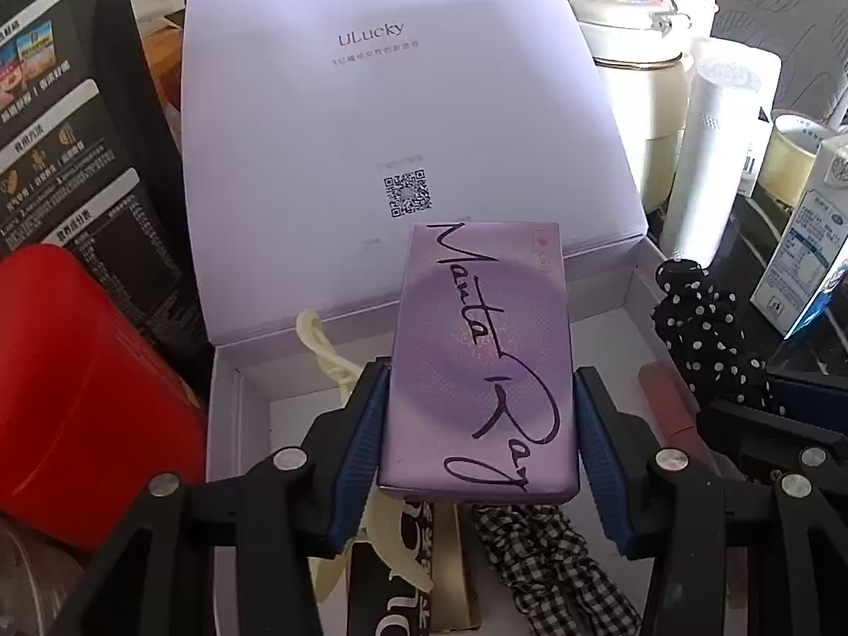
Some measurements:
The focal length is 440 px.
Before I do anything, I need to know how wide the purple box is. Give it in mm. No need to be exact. 49 mm.
